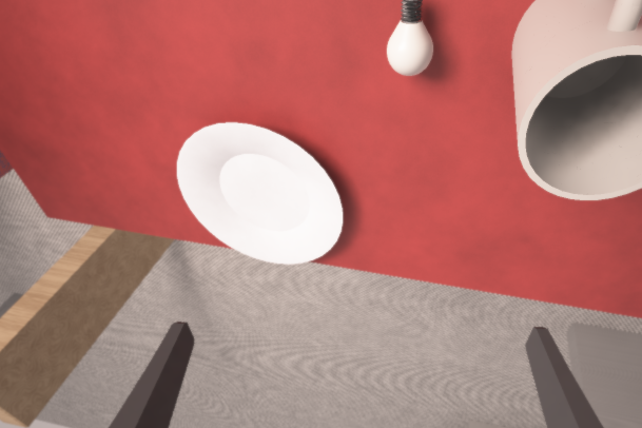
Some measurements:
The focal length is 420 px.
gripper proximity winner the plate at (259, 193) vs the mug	the mug
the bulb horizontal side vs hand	right
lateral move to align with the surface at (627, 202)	right: 18.8 centimetres
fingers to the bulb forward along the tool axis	18.5 centimetres
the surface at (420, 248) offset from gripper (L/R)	right: 4.9 centimetres
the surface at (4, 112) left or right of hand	left
